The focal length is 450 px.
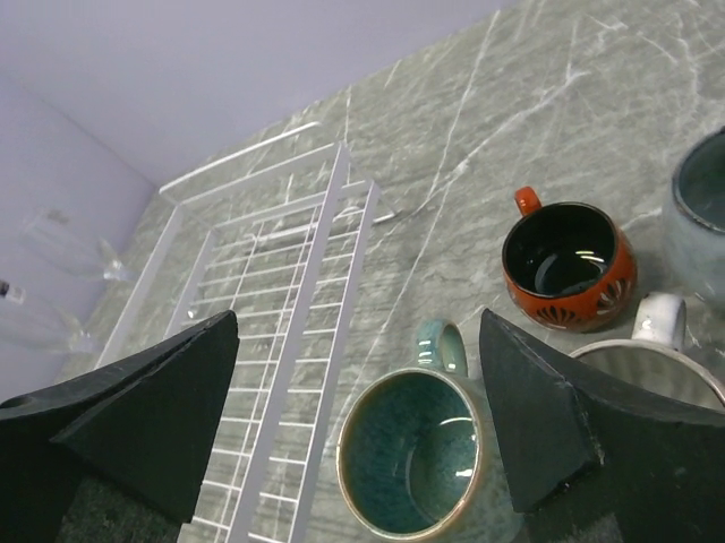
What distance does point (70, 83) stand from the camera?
802 mm

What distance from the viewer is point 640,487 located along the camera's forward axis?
5.9cm

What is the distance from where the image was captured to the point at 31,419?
63 millimetres

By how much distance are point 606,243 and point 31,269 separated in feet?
2.932

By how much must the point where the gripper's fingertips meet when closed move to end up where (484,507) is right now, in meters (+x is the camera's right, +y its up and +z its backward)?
(0.061, -0.098, -0.066)

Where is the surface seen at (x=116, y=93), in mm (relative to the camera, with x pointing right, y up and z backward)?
(-467, 322, -807)

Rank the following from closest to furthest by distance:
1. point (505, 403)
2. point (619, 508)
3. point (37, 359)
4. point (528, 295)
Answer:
point (619, 508), point (505, 403), point (528, 295), point (37, 359)

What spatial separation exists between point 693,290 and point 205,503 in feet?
1.422

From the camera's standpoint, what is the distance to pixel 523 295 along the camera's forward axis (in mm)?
282

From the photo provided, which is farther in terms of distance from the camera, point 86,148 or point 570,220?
point 86,148

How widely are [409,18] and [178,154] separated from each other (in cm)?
55.4

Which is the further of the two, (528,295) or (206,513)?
(206,513)

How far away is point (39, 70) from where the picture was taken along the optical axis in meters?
0.790

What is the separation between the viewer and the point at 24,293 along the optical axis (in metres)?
0.451

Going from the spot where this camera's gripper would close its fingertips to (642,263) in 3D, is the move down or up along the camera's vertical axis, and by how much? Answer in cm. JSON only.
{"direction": "up", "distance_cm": 2.3}

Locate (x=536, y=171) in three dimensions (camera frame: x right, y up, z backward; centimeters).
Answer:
(15.0, 8.9, -40.4)

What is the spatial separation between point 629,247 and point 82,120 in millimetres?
992

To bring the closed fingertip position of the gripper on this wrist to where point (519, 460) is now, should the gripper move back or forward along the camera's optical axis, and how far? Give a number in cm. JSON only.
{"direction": "back", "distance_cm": 4.2}

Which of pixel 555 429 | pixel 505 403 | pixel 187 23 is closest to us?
pixel 555 429

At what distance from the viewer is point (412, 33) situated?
0.630 metres

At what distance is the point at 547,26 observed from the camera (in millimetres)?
504

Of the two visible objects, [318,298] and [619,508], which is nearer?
[619,508]

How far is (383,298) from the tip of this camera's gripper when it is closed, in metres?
0.279

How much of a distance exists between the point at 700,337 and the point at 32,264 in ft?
3.110

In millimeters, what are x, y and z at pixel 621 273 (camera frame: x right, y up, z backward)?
(148, -2, -262)

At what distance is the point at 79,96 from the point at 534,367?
99.4 centimetres

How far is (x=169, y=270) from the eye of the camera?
28.58 inches
